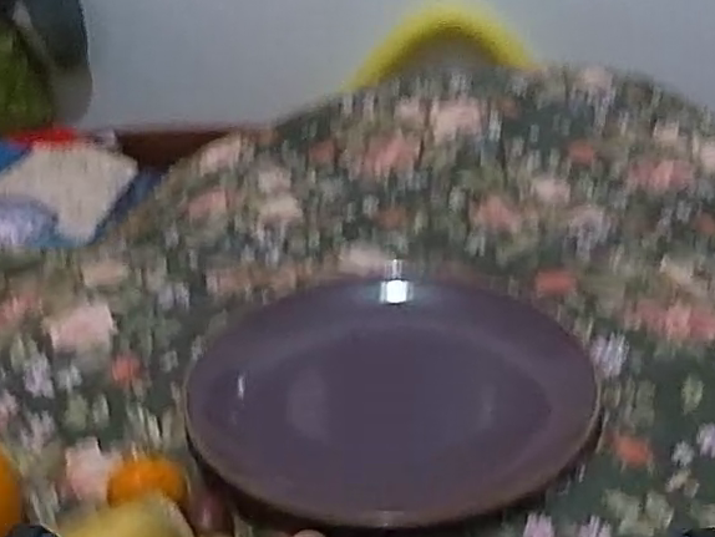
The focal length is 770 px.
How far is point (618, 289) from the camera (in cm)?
46.4
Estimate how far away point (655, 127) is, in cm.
70.6
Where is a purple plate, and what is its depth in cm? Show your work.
Position in the image: (390, 395)
Edges: (186, 412), (598, 392)
Size in the image = √((598 - 186)² + (412 - 392)²) = 412 px
Actual size ≈ 19.0 cm
Depth = focal length × actual size / size in the image = 770 × 19.0 / 412 = 35.5 cm
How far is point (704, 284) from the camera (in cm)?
47.6
